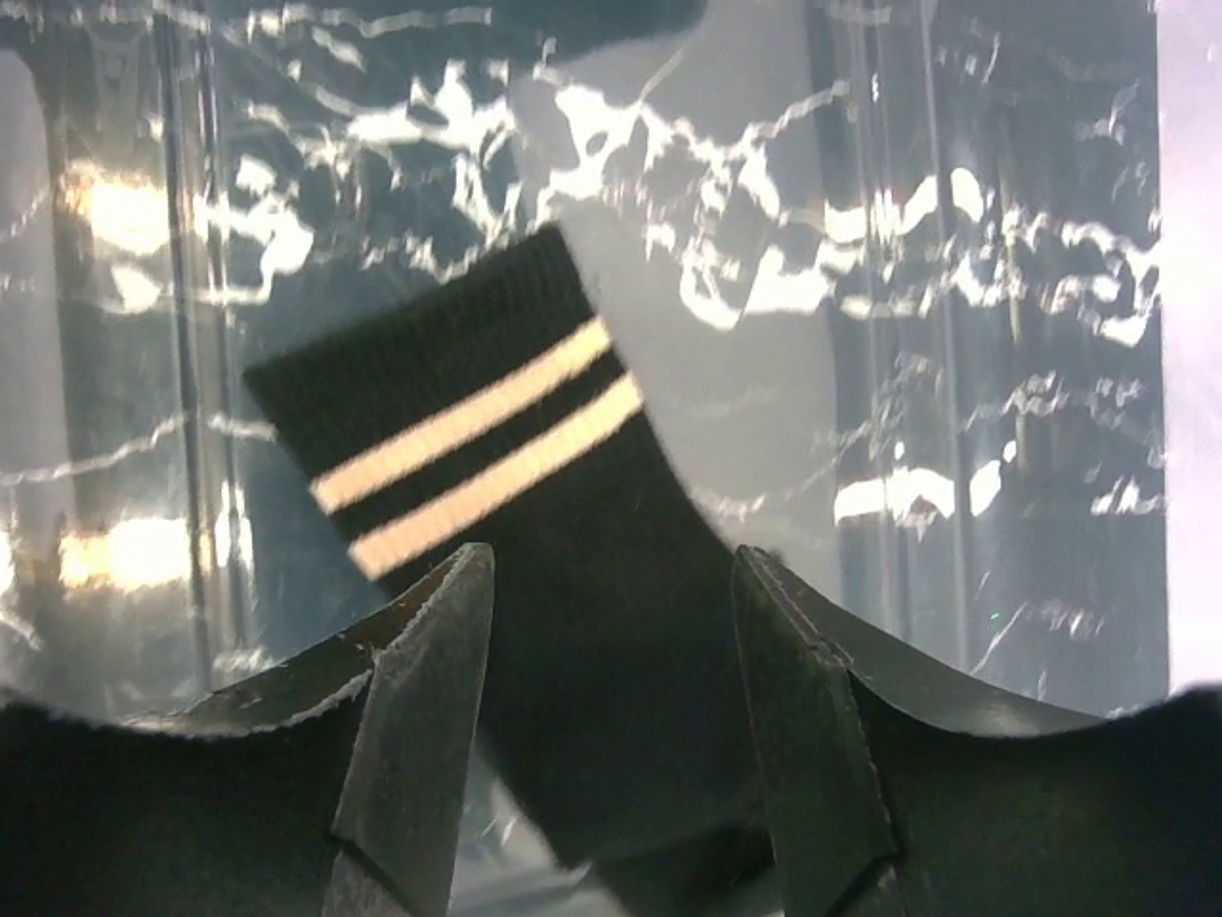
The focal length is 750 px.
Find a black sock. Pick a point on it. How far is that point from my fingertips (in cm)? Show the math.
Where the fingertips would meet: pixel (609, 564), depth ≈ 14.9 cm
Black sock: pixel (472, 415), depth ≈ 17.0 cm
Ahead = object depth − fingertip depth = 17.0 − 14.9 = 2.1 cm
Right of the fingertips ≈ -3.1 cm
Down from the fingertips ≈ -3.1 cm
Distance = √(ahead² + right² + down²) = √(2.1² + (-3.1)² + (-3.1)²) = 4.9 cm
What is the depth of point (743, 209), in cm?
21.0
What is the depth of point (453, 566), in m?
0.13
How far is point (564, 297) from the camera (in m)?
0.18
